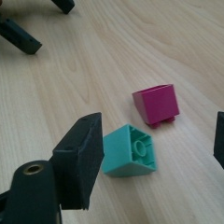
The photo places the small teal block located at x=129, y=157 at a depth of 14 centimetres.
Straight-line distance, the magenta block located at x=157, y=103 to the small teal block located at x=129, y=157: 6 centimetres.
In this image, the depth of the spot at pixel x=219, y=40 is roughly 26 centimetres.
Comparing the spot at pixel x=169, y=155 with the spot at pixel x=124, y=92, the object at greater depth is the spot at pixel x=124, y=92.
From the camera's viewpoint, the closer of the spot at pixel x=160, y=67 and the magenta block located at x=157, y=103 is the magenta block located at x=157, y=103.
